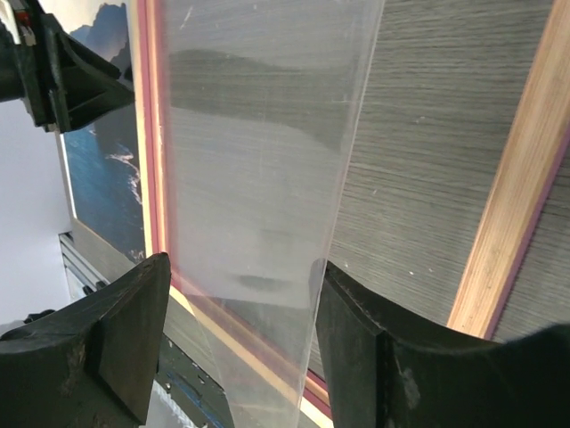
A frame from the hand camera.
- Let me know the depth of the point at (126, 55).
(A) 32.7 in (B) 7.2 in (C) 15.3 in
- C
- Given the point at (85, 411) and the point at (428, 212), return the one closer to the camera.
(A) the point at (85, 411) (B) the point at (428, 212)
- A
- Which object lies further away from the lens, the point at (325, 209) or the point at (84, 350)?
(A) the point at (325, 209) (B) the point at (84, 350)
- A
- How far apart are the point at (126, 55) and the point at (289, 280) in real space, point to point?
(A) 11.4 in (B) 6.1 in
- A
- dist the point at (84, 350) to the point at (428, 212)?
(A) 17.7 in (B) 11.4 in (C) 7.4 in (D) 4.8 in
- C
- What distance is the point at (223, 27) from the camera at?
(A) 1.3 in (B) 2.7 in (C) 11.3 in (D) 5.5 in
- C
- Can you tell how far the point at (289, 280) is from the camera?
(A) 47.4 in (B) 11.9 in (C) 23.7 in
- B
